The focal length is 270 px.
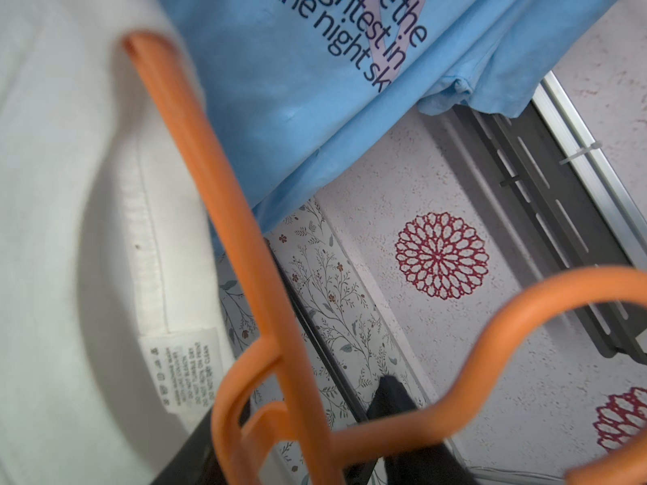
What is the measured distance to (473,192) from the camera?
0.47 meters

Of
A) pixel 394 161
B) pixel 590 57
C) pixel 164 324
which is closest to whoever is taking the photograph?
pixel 164 324

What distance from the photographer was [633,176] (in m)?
0.36

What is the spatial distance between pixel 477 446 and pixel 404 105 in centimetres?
73.0

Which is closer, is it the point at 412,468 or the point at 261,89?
the point at 412,468

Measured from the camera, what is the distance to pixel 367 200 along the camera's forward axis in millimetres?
589

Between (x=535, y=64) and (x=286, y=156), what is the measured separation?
0.25 metres

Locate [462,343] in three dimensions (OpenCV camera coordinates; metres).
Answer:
(0.284, 0.193, 0.570)

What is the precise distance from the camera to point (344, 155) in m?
0.31

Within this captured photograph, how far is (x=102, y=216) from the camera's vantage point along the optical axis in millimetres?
71

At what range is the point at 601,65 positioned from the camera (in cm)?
33.8

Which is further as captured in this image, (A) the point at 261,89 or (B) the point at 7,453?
(A) the point at 261,89

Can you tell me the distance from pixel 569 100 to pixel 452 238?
239mm

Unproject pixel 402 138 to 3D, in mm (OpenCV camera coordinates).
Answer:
(146, -181, 509)

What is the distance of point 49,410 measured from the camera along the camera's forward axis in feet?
0.27

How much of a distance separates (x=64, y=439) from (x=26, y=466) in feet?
0.05

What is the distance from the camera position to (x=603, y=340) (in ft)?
1.17
